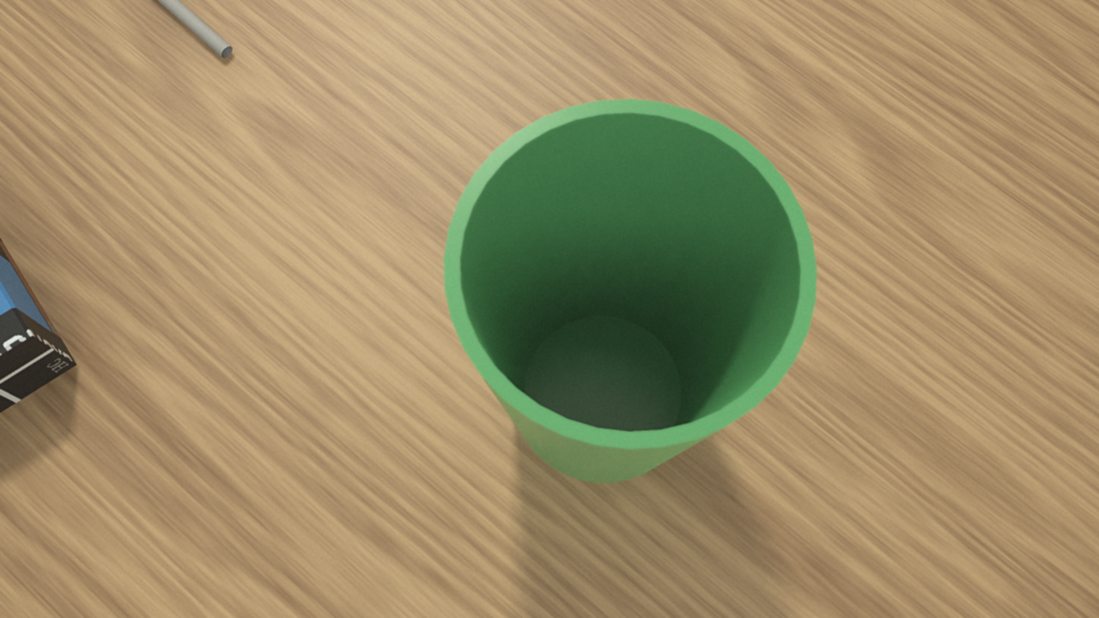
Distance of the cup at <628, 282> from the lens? 27.1 cm.
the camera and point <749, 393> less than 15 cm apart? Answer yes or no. No.
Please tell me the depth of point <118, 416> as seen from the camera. 28.6 cm.
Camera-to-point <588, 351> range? 28.8 cm.
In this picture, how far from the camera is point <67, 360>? 28.4 cm.
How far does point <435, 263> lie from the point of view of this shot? 30.0 cm.
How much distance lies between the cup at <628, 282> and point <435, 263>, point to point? 5.9 cm.
